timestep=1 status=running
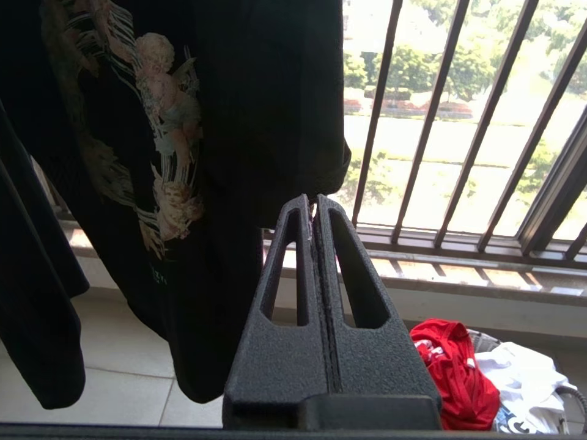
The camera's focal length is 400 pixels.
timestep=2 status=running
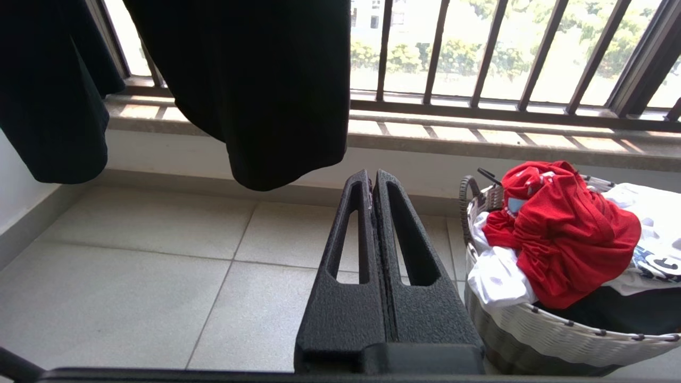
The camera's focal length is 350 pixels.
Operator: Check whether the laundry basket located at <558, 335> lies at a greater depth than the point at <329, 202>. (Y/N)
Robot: N
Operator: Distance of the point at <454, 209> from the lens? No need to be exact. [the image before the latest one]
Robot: Approx. 108 cm
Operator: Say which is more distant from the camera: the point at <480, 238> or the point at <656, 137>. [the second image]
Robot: The point at <656, 137>
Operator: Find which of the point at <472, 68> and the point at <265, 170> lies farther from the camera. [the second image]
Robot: The point at <472, 68>
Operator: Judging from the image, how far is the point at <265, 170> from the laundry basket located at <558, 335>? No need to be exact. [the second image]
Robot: Approx. 45 cm
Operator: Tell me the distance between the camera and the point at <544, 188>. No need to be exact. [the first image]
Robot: Approx. 108 cm
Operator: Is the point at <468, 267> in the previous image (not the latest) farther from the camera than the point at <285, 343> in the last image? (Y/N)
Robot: Y
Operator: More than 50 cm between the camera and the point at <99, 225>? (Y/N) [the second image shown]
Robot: Y
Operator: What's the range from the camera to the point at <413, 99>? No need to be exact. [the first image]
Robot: Approx. 92 cm
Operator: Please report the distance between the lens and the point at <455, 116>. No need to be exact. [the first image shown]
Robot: Approx. 94 cm
